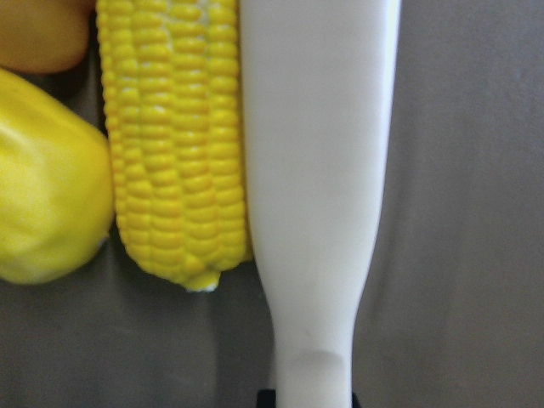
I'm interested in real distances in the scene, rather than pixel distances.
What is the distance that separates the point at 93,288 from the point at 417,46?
0.163m

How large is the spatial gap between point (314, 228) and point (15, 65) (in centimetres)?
11.3

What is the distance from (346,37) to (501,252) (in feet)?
0.430

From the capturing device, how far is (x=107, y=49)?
0.373 feet

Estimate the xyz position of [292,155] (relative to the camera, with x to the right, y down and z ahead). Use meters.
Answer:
(0.005, -0.013, 0.106)

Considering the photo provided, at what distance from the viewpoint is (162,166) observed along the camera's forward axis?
11.5 centimetres

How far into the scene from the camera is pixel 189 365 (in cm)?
17.9

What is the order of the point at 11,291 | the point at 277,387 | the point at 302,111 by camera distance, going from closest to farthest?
the point at 302,111 → the point at 277,387 → the point at 11,291

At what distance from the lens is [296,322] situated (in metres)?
0.118

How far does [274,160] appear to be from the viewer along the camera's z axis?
109 millimetres

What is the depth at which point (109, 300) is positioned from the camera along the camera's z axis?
0.168 m

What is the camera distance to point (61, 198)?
121 millimetres

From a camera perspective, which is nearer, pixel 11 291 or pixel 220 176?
pixel 220 176

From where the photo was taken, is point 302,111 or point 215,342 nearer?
point 302,111

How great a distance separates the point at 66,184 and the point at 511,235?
17.8cm

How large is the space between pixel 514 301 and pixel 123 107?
185mm

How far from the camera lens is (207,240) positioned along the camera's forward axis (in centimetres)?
12.0

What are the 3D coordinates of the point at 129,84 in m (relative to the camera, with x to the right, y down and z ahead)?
(-0.041, -0.034, 0.113)

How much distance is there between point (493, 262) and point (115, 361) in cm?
17.5

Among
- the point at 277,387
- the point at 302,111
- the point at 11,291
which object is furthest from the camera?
the point at 11,291

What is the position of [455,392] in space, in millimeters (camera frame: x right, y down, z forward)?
(90, 93, 193)

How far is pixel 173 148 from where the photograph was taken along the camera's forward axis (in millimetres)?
114
